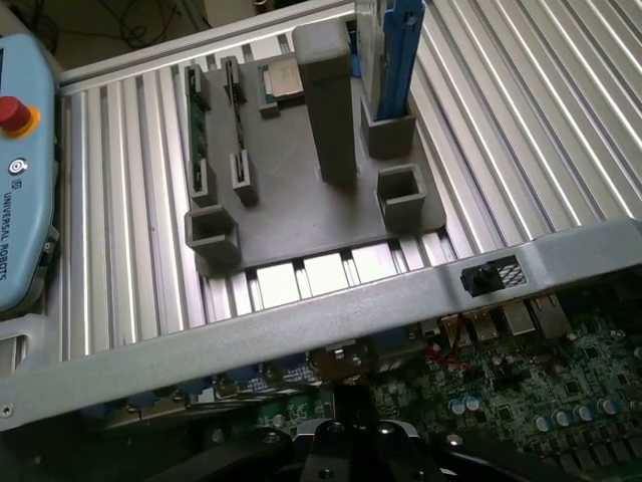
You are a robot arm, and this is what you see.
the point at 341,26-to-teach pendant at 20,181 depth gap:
0.118 meters.
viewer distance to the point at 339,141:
0.293 meters.
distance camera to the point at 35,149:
0.348 meters.
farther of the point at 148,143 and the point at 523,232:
The point at 148,143.
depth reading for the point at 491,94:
0.368 meters.
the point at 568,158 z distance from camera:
0.334 meters.
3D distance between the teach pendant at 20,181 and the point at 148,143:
0.113 meters.
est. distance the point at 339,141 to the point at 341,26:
0.087 meters.
